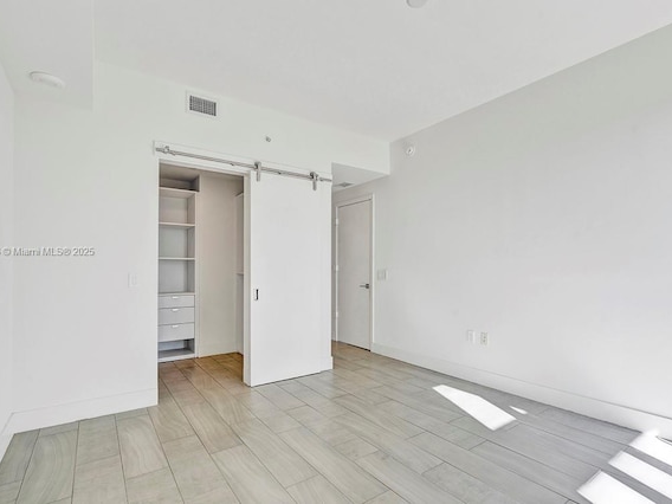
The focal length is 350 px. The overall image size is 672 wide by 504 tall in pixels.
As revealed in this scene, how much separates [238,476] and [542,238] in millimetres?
3086

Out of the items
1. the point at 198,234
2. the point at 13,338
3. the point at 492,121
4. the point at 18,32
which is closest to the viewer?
the point at 18,32

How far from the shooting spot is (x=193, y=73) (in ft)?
9.88

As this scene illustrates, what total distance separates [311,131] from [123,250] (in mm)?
2369

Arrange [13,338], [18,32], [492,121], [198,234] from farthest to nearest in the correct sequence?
[198,234]
[492,121]
[13,338]
[18,32]

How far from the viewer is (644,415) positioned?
2616 mm

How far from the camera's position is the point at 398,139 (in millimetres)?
4658

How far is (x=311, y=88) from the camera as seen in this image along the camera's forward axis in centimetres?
328

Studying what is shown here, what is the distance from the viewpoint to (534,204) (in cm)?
328

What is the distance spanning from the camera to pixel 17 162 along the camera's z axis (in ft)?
8.24

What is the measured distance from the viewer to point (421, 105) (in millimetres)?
3710

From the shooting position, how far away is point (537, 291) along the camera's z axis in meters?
3.25

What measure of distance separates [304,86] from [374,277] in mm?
2713

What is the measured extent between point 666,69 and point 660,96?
187 mm

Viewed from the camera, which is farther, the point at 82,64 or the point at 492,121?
the point at 492,121

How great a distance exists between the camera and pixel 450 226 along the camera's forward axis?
4001 mm

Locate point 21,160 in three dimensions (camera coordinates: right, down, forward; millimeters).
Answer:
(-2353, -687, 2529)

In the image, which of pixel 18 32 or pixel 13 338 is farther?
pixel 13 338

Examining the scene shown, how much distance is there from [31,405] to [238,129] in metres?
2.88

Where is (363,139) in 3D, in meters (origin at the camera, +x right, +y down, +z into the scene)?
(0.36, -1.48, 4.55)

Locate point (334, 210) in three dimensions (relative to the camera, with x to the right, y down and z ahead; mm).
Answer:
(-34, -698, 5755)

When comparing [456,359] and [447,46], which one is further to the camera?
[456,359]

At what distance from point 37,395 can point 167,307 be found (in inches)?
72.5
